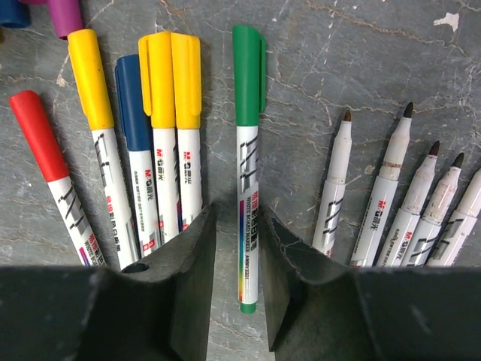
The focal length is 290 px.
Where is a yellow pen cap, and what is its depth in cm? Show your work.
Pixel: (154, 45)
Edges: (154, 34), (159, 127)
Size in pixels = √((159 - 154)² + (127 - 34)²) = 93 px
Physical size ≈ 3.8 cm
Distance from the camera = focal length × physical size / size in pixels = 290 × 3.8 / 93 = 11.8 cm
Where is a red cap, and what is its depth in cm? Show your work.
Pixel: (25, 103)
Edges: (21, 92), (59, 178)
Size in pixels = √((59 - 21)² + (178 - 92)²) = 94 px
Physical size ≈ 4.1 cm
Distance from the camera = focal length × physical size / size in pixels = 290 × 4.1 / 94 = 12.6 cm
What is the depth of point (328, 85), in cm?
13.5
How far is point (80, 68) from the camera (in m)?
0.13
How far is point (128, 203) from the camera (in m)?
0.15
